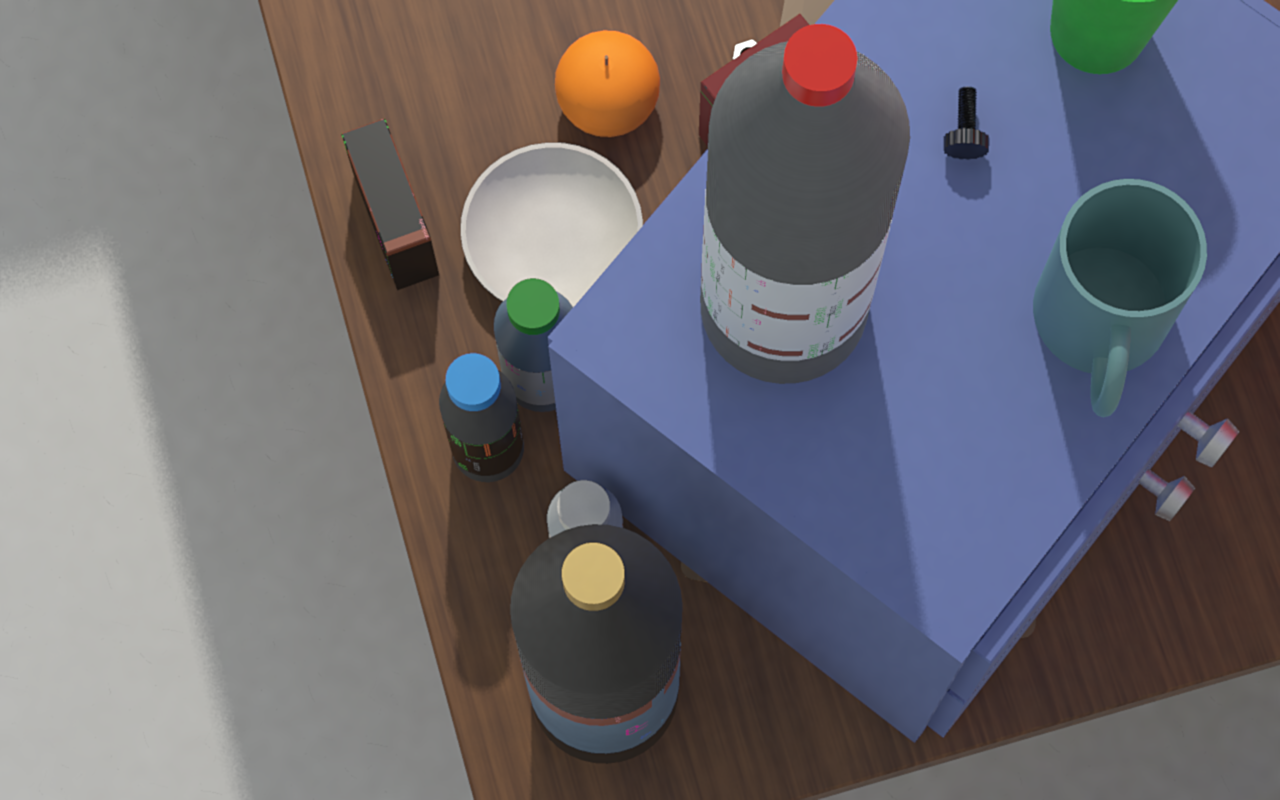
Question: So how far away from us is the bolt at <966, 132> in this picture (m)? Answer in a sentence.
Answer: Its depth is about 1.36 metres.

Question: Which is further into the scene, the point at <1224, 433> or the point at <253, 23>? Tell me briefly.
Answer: Looks like the point at <253, 23>.

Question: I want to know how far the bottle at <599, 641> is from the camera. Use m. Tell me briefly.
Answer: About 1.29 metres.

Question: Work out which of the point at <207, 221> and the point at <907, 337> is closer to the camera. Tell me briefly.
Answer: Should be the point at <907, 337>.

